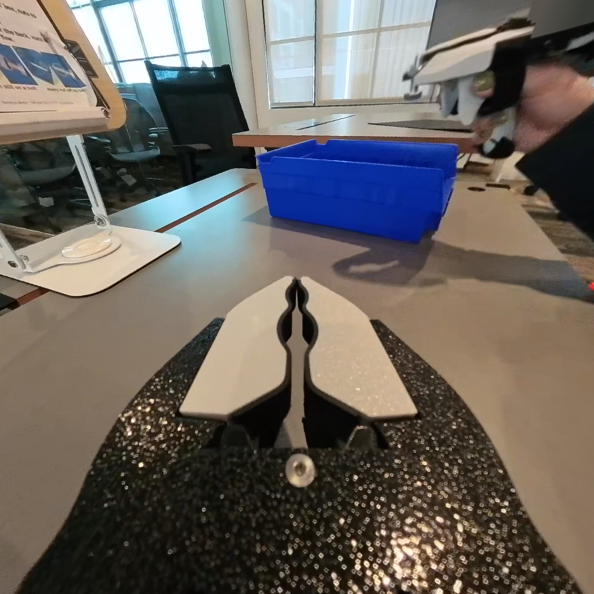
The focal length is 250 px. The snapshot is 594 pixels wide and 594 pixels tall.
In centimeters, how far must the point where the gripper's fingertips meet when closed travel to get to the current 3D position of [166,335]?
16.3

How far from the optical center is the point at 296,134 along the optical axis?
72.5cm

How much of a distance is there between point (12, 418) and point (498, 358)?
14.67 inches

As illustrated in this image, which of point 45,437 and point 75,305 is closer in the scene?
point 45,437

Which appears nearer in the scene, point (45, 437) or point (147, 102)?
point (45, 437)

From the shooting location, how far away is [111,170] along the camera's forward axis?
292.8cm

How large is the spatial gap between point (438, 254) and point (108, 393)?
39.4 centimetres

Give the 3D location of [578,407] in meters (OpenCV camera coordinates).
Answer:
(0.194, 0.076, 0.172)

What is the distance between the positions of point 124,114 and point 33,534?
508 millimetres

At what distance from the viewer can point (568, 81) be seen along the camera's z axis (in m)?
0.211

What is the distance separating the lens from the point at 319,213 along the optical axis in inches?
16.39

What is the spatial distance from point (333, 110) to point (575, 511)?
4384mm

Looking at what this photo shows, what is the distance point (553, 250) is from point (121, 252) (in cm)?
61.6

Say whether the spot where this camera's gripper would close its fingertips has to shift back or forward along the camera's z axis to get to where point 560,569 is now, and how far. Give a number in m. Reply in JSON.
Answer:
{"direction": "back", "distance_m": 0.102}

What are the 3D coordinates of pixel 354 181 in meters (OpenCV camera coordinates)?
(0.082, -0.163, 0.352)

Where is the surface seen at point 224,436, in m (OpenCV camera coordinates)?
(-0.017, 0.033, 0.058)

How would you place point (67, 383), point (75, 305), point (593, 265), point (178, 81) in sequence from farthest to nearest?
point (593, 265)
point (178, 81)
point (75, 305)
point (67, 383)

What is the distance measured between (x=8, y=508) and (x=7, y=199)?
3.972 meters

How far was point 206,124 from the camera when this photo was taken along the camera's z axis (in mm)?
1303

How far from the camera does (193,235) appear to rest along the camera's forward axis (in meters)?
0.417

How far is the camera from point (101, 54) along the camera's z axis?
417.6 cm

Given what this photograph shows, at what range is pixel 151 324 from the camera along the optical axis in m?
0.251

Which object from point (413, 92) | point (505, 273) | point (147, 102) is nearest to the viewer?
point (413, 92)

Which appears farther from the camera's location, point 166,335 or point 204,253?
point 204,253

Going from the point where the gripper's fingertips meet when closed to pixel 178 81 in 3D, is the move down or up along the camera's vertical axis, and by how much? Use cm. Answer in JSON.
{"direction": "up", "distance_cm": 103.0}

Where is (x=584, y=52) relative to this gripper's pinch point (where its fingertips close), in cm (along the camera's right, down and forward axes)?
(24.5, -20.0, 6.9)

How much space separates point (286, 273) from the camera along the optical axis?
1.046 ft
